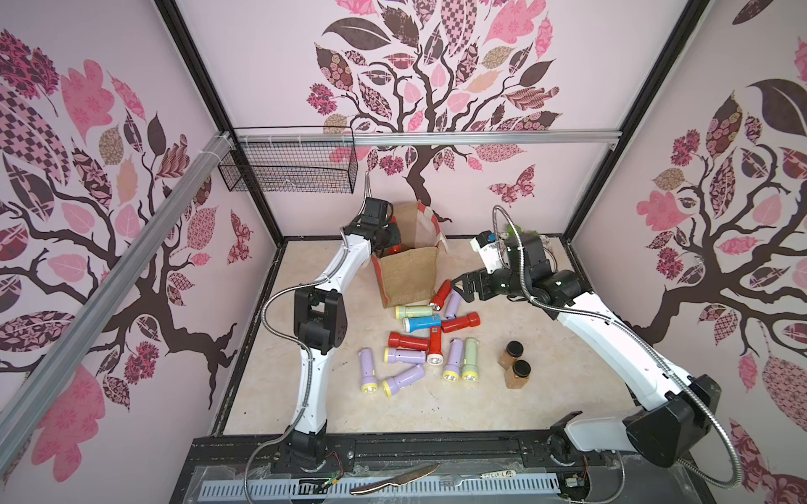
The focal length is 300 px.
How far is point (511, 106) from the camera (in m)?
0.897
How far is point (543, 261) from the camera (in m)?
0.576
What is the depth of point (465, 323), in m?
0.961
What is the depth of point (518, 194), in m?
1.157
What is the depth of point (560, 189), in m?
1.152
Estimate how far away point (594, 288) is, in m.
1.131
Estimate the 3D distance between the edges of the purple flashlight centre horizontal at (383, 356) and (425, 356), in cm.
12.2
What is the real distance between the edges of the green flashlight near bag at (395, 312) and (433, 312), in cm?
12.2
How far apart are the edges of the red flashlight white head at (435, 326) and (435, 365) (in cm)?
11.6
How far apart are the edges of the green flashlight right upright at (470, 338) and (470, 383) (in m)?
0.126
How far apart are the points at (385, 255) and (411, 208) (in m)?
0.240
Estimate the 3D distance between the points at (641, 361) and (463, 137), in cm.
76.0
